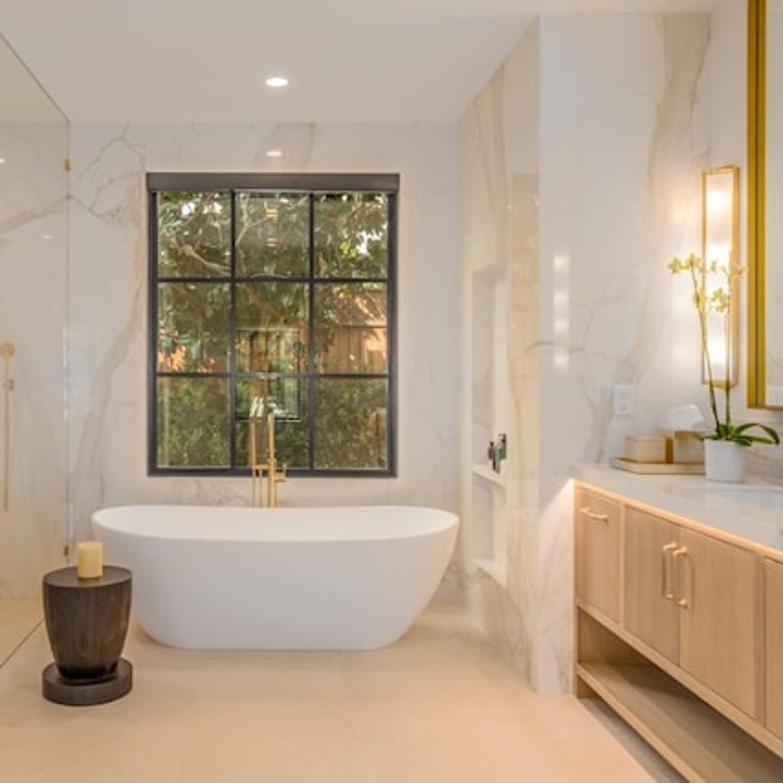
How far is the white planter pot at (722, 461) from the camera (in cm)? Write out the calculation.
Endpoints: (725, 440), (725, 482)
Physical size ≈ 14.3 cm
Size in pixels = 482 − 440 = 42 px
Focal length ≈ 790 px
Depth = focal length × physical size / size in pixels = 790 × 14.3 / 42 = 269.0 cm
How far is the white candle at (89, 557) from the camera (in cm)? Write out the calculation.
Endpoints: (89, 540), (89, 579)
Physical size ≈ 15.9 cm
Size in pixels = 579 − 540 = 39 px
Depth = focal length × physical size / size in pixels = 790 × 15.9 / 39 = 322.1 cm
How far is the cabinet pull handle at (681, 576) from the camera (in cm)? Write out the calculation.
Endpoints: (683, 544), (679, 609)
Physical size ≈ 19.1 cm
Size in pixels = √((683 − 679)² + (609 − 544)²) = 65 px
Depth = focal length × physical size / size in pixels = 790 × 19.1 / 65 = 232.1 cm
